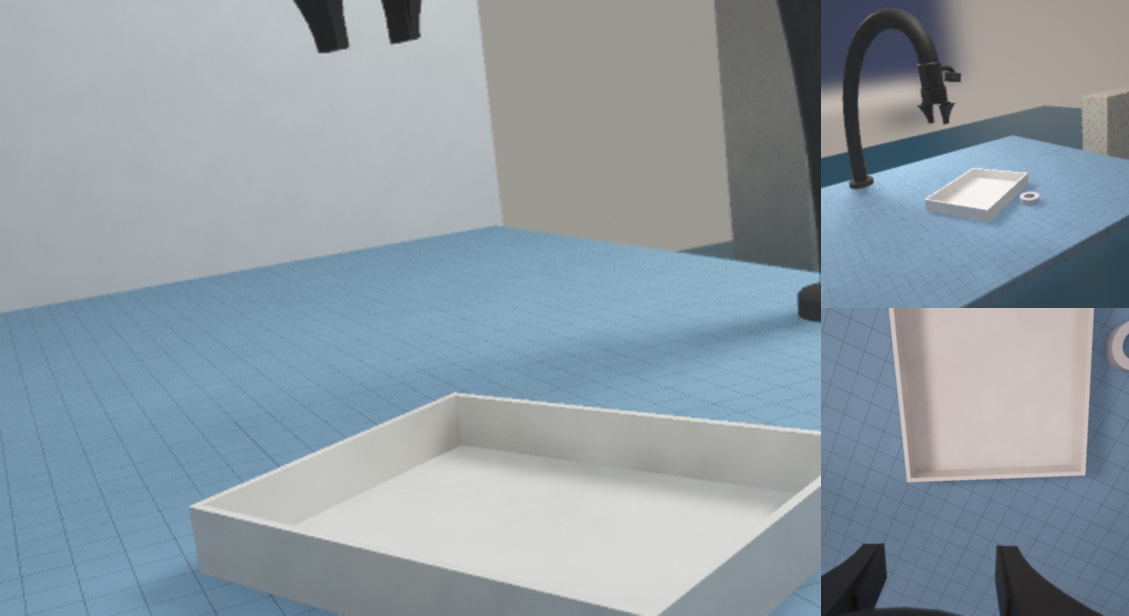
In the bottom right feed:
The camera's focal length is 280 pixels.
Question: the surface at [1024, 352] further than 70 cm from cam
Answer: no

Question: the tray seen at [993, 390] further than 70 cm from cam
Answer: no

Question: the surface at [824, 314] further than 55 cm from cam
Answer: no

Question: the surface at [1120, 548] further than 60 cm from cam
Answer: no

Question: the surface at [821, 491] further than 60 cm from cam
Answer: no

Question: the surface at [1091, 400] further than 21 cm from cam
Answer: yes

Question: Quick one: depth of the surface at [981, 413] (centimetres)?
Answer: 34.2

